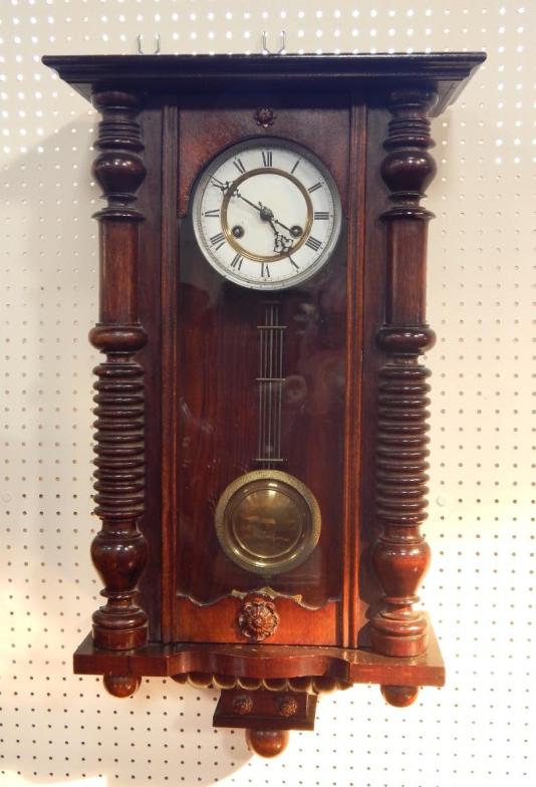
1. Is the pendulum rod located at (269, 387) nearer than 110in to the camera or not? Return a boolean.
true
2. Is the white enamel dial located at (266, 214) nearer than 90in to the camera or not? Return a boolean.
true
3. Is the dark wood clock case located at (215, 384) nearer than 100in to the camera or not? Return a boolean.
true
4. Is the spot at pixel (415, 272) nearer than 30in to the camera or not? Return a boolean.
false
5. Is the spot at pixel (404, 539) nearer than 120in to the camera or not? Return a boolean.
true
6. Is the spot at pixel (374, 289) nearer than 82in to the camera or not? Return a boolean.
true
